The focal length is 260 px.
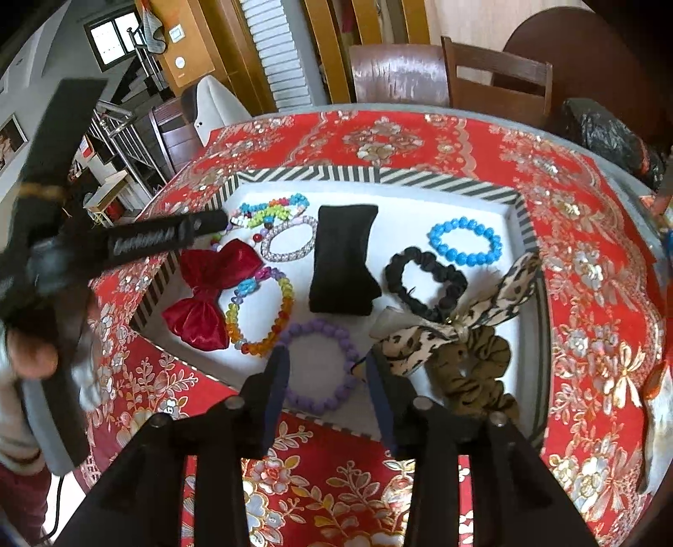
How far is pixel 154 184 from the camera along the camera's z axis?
1847 mm

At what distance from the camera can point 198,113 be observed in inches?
29.32

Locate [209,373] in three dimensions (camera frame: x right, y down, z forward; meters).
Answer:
(-0.094, 0.069, 0.187)

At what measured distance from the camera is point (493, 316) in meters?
0.150

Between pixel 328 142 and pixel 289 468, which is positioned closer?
pixel 289 468

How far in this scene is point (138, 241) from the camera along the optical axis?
3.39 inches

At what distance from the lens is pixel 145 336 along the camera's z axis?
0.667ft

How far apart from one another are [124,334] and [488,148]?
22.22 inches

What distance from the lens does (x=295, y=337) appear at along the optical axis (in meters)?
0.190

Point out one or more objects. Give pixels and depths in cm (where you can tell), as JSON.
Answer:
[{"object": "rainbow bracelet", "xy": [261, 312]}, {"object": "tray", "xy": [379, 175], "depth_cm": 23.8}, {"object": "black cushion", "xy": [343, 261], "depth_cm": 18.8}, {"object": "purple bracelet", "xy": [320, 366]}]

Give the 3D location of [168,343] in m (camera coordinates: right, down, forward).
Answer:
(-0.148, 0.053, 0.209)

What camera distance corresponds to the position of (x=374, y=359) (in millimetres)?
110

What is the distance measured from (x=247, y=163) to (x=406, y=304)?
14.31 inches

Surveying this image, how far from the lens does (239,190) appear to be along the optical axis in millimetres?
305

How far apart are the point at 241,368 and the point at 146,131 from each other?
2.454 m

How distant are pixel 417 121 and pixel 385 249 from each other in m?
0.320

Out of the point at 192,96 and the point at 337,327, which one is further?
the point at 192,96

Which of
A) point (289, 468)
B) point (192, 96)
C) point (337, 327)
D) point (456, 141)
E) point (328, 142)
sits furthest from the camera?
point (192, 96)
